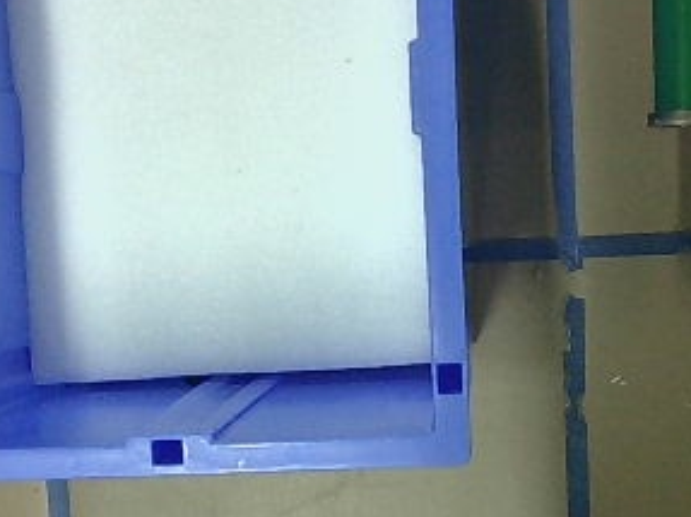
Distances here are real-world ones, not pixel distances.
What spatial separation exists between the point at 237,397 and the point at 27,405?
0.293ft

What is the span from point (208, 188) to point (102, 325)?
74 mm

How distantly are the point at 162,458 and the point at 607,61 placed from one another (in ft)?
0.847

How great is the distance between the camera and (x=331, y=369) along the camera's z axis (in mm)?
472

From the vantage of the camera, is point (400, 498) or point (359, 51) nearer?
point (359, 51)

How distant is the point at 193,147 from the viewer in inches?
18.85

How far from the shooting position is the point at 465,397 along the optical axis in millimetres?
363

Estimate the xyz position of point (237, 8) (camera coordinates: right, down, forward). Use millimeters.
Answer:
(-44, -103, 476)

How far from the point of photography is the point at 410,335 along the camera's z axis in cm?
46.8

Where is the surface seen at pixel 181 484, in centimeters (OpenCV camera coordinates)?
(-7.6, 10.5, 52.0)

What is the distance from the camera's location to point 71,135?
19.07 inches

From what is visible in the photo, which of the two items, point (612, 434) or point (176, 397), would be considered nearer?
point (176, 397)

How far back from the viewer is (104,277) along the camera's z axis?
484 millimetres

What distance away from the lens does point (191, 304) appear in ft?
1.575

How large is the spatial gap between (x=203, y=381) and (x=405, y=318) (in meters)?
0.090

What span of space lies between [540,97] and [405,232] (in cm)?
8.8

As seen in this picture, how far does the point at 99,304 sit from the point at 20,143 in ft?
0.243

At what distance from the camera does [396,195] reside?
468mm

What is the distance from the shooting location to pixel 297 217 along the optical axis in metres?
0.474

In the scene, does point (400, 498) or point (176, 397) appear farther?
point (400, 498)

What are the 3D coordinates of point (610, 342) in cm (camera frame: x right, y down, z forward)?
(11.9, 3.8, 49.1)
